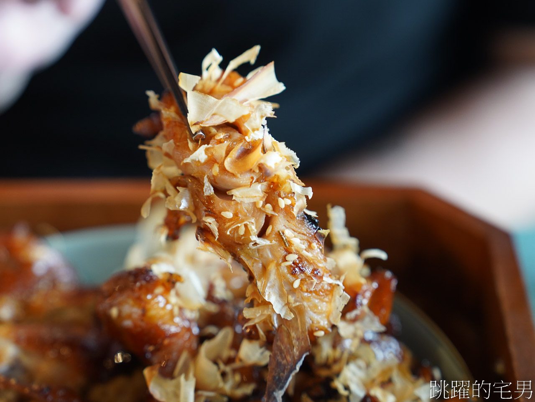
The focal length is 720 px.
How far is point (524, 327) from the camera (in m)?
0.27
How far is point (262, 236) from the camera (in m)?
0.22
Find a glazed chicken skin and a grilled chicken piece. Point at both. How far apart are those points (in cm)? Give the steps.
Glazed chicken skin: at (250, 206), depth ≈ 21.1 cm
Grilled chicken piece: at (147, 317), depth ≈ 25.2 cm
Gap in the image plane ≈ 5.4 cm
Depth gap = 25.2 − 21.1 = 4.1 cm
Total distance = √(gap in the image plane² + depth gap²) = √(5.4² + 4.1²) = 6.8 cm
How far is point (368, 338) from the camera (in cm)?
25.9
